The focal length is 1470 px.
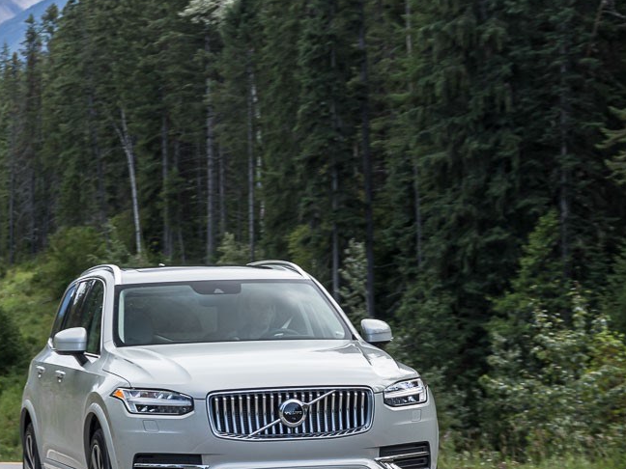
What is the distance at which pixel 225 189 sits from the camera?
248 ft

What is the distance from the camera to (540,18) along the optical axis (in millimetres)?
43102

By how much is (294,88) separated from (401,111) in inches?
285

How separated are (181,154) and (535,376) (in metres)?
54.6

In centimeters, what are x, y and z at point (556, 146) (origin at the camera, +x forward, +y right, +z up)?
(4318, 717, 259)

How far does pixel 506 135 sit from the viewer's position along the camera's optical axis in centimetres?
4250

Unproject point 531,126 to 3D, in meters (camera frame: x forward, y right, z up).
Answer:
(42.90, 6.38, 3.14)

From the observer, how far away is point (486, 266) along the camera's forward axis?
43692 millimetres

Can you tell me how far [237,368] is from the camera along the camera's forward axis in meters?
9.80

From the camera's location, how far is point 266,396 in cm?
955

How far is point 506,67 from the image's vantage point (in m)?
42.8

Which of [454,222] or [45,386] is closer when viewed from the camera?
[45,386]

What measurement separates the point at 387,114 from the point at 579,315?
27.9 metres

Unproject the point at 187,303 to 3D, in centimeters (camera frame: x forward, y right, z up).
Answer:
(1117, -95, -52)

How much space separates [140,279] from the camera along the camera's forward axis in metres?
11.4

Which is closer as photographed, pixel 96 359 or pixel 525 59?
pixel 96 359

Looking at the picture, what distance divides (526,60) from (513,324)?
8.58 m

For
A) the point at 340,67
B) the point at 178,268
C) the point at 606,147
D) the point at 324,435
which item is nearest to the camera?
the point at 324,435

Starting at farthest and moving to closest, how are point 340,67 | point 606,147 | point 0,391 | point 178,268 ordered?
point 0,391
point 340,67
point 606,147
point 178,268

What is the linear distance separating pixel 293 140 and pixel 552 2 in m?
13.4

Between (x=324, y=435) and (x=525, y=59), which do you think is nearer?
(x=324, y=435)

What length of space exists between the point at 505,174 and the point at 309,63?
32.0 feet

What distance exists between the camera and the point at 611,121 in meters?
42.7
